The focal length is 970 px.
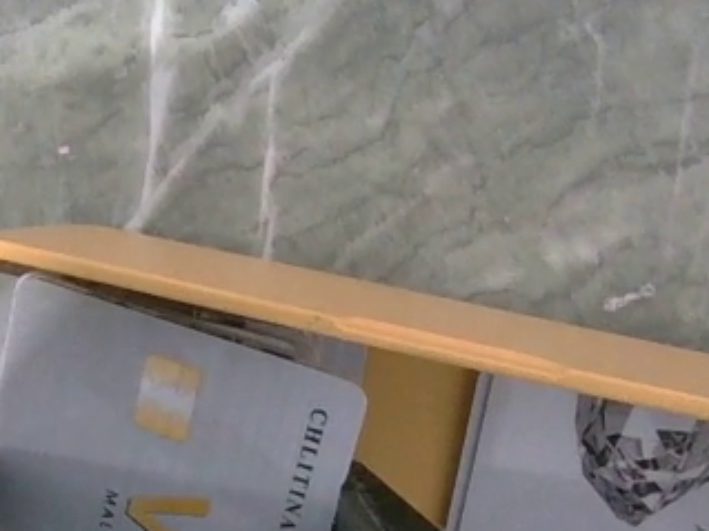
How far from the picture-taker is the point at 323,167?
15.5 cm

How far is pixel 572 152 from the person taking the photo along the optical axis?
149mm

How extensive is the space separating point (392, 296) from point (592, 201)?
35 millimetres

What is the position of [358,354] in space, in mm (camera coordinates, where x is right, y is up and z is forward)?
(0, -14, 151)

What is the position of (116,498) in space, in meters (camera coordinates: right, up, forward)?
(-0.034, -0.034, 0.134)

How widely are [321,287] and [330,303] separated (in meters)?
0.013

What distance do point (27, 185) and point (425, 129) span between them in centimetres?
6.8

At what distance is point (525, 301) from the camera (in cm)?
15.3

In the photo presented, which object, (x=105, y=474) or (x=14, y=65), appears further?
(x=14, y=65)

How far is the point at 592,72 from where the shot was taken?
0.485 feet

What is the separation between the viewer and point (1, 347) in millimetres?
134

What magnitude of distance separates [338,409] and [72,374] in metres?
0.038

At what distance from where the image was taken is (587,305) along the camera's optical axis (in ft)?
0.497

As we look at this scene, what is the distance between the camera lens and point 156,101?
159 millimetres

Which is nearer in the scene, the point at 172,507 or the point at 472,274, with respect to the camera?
the point at 172,507

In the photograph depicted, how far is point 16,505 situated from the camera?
0.137m

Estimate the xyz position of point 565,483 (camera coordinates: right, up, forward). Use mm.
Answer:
(32, -34, 153)

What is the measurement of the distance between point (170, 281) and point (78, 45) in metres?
0.063

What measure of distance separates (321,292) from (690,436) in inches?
2.40

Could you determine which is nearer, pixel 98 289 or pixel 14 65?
pixel 98 289

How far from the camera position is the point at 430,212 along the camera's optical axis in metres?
0.153
